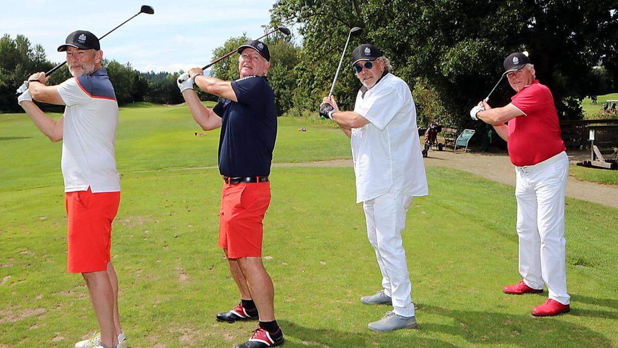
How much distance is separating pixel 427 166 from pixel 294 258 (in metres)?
11.3

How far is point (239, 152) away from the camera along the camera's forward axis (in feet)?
14.0

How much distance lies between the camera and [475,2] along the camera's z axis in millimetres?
20953

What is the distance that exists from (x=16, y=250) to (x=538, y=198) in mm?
6082

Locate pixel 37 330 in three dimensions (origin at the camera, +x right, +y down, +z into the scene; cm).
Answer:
(-221, 127, 446)

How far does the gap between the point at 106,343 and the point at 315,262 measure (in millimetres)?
2751

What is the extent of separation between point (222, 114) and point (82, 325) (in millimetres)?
2118

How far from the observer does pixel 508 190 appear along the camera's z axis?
12562mm

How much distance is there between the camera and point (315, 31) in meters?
27.8

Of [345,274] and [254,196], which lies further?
[345,274]

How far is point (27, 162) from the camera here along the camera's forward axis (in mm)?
20172

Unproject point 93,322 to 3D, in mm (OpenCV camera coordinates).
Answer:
(-1816, 1254, 4609)

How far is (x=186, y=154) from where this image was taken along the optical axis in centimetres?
2045

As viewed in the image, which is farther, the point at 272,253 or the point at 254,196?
the point at 272,253

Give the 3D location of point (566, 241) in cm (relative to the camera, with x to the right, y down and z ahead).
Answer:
(356, 93, 756)

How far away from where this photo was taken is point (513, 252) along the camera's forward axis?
6781 millimetres

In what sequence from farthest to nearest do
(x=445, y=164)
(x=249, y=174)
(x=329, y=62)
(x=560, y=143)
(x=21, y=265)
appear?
1. (x=329, y=62)
2. (x=445, y=164)
3. (x=21, y=265)
4. (x=560, y=143)
5. (x=249, y=174)

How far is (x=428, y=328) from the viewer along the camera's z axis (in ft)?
15.0

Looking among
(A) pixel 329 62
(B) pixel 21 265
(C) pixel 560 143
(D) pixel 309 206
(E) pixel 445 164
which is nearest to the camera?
(C) pixel 560 143

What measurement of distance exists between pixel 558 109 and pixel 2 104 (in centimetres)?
6627

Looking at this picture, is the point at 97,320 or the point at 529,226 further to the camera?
the point at 529,226

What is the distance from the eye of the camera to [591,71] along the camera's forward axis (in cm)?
2516

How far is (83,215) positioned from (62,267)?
255 cm
